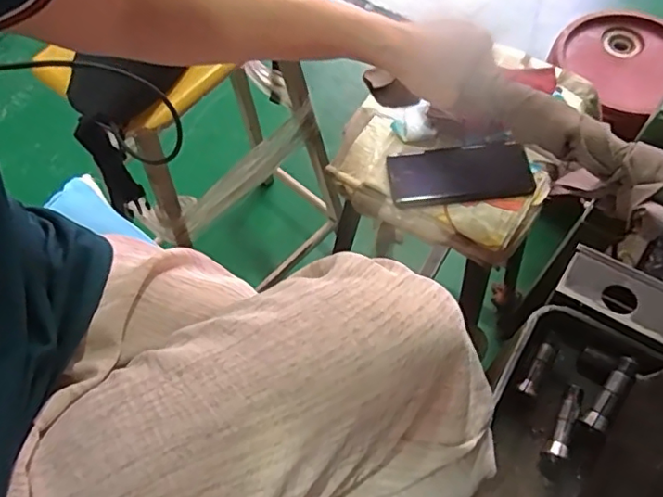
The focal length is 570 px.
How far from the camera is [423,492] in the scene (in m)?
0.393

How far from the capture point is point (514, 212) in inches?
24.98

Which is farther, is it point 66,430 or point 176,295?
point 176,295

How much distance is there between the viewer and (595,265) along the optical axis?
0.572m

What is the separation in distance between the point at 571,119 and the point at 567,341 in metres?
0.248

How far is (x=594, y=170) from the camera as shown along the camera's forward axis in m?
0.411

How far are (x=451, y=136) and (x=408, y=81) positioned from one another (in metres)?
0.243

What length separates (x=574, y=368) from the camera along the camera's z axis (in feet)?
1.823

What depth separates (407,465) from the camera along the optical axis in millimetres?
376

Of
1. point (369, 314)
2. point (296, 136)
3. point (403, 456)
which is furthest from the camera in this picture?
point (296, 136)

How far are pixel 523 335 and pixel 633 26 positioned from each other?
0.986 metres

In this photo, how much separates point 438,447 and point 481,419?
4.7 centimetres

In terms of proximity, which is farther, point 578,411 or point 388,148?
point 388,148

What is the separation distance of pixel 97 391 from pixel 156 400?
0.050m

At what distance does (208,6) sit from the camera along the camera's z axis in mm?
373

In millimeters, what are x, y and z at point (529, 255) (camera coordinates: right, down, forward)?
(471, 17, 1360)

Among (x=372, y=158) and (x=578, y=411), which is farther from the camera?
(x=372, y=158)

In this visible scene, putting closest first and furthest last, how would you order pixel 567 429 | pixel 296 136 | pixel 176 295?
1. pixel 176 295
2. pixel 567 429
3. pixel 296 136

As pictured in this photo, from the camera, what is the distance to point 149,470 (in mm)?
318

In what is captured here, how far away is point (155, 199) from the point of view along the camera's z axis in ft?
2.598

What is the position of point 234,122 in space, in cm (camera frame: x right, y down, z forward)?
(-26.3, -34.0, 153.6)

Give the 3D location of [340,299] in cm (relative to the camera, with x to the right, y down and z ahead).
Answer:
(0.6, 3.1, 34.5)

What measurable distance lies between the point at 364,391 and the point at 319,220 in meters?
1.116
